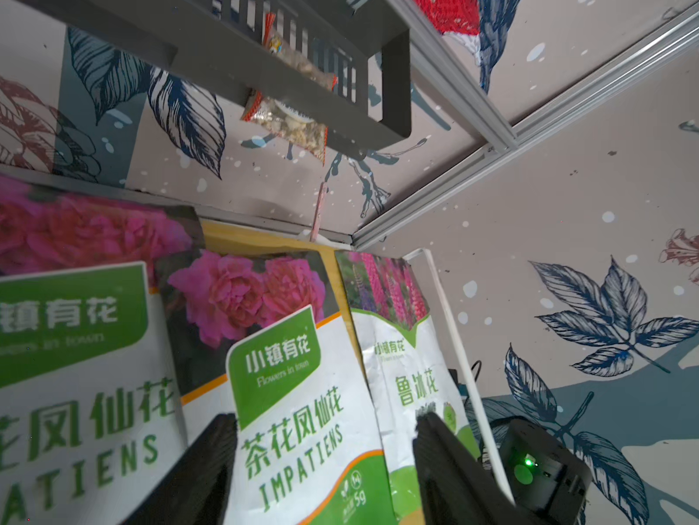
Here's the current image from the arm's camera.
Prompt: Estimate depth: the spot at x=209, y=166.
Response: 49.6 cm

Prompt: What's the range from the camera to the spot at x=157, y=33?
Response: 15.6 cm

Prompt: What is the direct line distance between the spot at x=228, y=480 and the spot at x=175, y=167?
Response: 50.5 cm

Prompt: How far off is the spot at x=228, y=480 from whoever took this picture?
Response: 8.6 cm

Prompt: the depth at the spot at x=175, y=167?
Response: 46.9 cm

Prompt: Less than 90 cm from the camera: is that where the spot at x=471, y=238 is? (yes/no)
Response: yes

